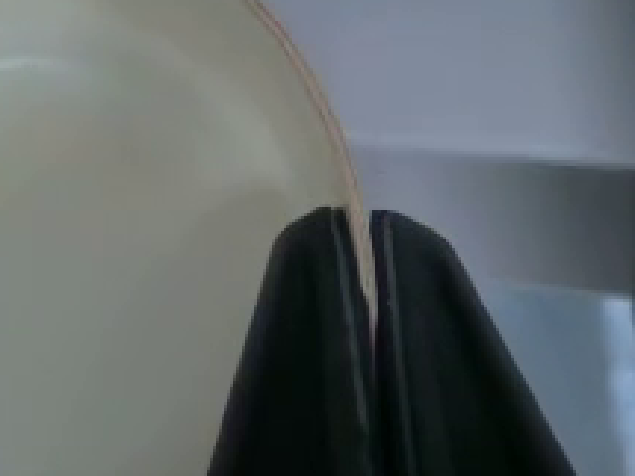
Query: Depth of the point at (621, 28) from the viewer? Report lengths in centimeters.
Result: 56 cm or so.
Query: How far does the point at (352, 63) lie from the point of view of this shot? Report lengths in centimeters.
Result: Around 58 cm.
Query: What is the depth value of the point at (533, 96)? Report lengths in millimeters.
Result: 565 mm or so.
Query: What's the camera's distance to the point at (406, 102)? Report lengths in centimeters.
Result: Somewhere near 58 cm.
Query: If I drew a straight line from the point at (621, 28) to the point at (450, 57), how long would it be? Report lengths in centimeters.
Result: About 10 cm apart.
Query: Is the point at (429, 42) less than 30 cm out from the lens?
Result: No
